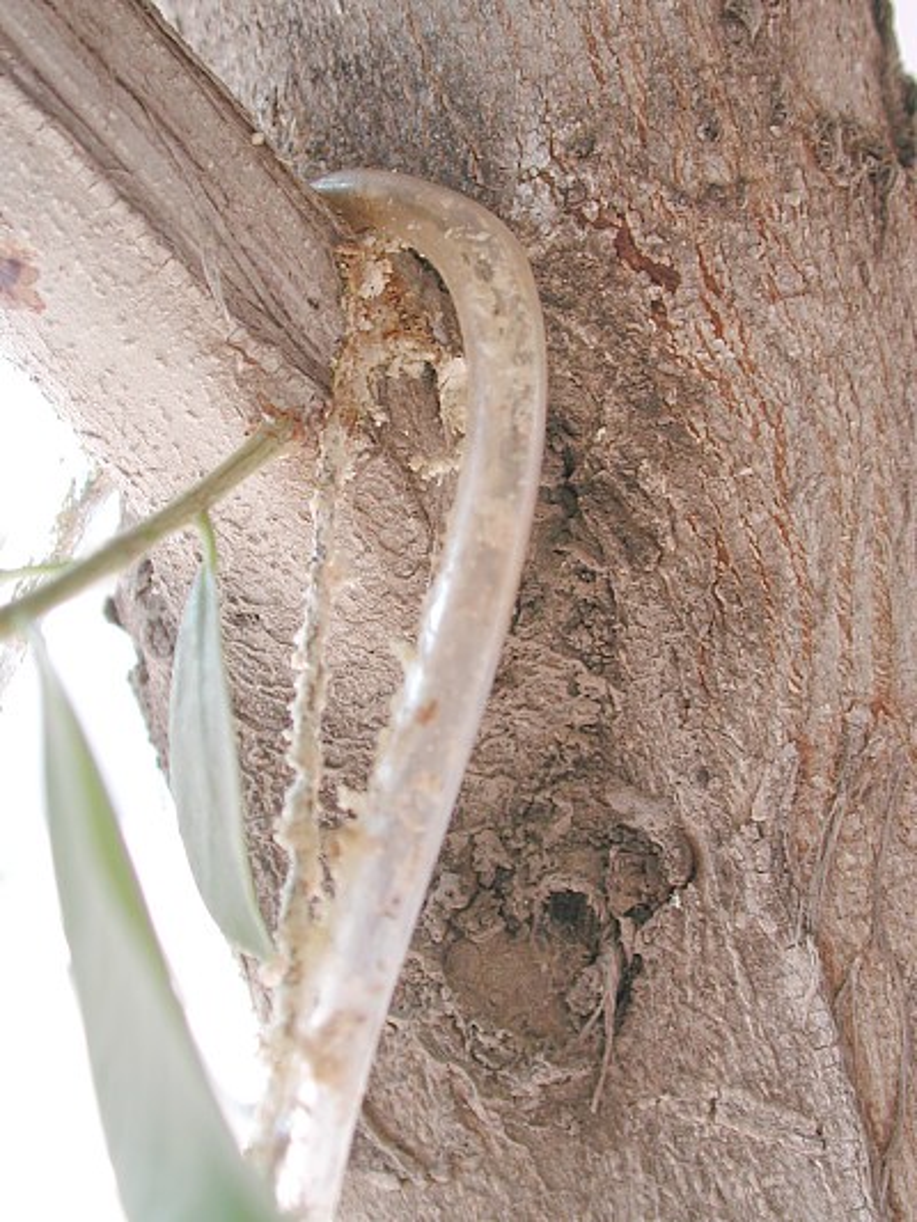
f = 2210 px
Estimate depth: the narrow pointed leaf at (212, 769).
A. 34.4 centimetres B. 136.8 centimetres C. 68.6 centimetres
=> A
